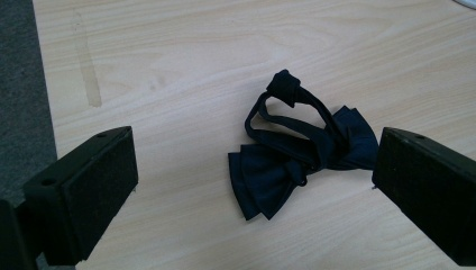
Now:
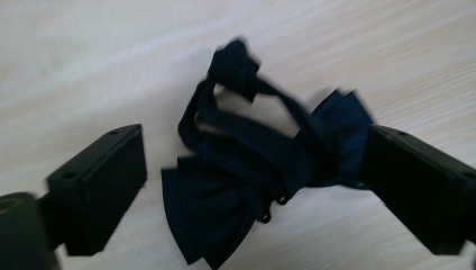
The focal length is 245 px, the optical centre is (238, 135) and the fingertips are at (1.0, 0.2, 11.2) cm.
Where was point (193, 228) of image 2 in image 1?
[252, 193]
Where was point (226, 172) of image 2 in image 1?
[274, 155]
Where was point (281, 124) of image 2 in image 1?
[312, 122]
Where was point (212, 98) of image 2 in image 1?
[265, 107]
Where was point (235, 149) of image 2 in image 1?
[282, 138]
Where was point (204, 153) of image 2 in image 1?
[262, 140]
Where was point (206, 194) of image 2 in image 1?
[260, 169]
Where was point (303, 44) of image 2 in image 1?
[320, 78]
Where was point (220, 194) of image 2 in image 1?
[271, 169]
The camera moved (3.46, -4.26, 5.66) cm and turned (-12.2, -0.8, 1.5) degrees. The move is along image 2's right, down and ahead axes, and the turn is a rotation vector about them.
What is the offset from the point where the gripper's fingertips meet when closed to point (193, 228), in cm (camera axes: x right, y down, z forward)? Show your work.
Match in image 1: (252, 193)
Lens distortion: small
Without the rotation = (252, 193) rotated by (12.2, 0.8, -1.5) degrees = (256, 139)
Parallax in y = 139 - 228 = -89 px
Pixels from centre = 139 - 135 = 4 px
Depth = (focal length × move down - pixels from centre × move ahead) / parallax = (245 × (-4.26) - 4 × 5.66) / (-89) = (-1043.7 - 22.64) / (-89) = -1066.34 / (-89) = 12.0 cm
Right of the camera = (x - centre x) × depth / focal length = (193 - 238) × 12.0 / 245 = -2.2 cm
Down from the camera = (y - centre y) × depth / focal length = (228 - 135) × 12.0 / 245 = 4.6 cm
Offset = (right, down, depth) - fingertips = (-2.2, 4.6, 12.0) - (1.0, 0.2, 11.2) = (-3.2, 4.4, 0.8) cm
Would the fingertips close on that exact spot? no
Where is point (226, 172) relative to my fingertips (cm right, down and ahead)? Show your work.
Match in image 1: (274, 155)
Lens distortion: small
Without the rotation = (274, 155) rotated by (12.2, 0.8, -1.5) degrees = (278, 102)
Parallax in y = 102 - 172 = -70 px
Pixels from centre = 102 - 135 = -33 px
Depth = (focal length × move down - pixels from centre × move ahead) / parallax = (245 × (-4.26) - (-33) × 5.66) / (-70) = (-1043.7 - (-186.78)) / (-70) = -856.92 / (-70) = 12.2 cm
Right of the camera = (x - centre x) × depth / focal length = (226 - 238) × 12.2 / 245 = -0.6 cm
Down from the camera = (y - centre y) × depth / focal length = (172 - 135) × 12.2 / 245 = 1.8 cm
Offset = (right, down, depth) - fingertips = (-0.6, 1.8, 12.2) - (1.0, 0.2, 11.2) = (-1.6, 1.6, 1.0) cm
Would the fingertips close on that exact spot? no
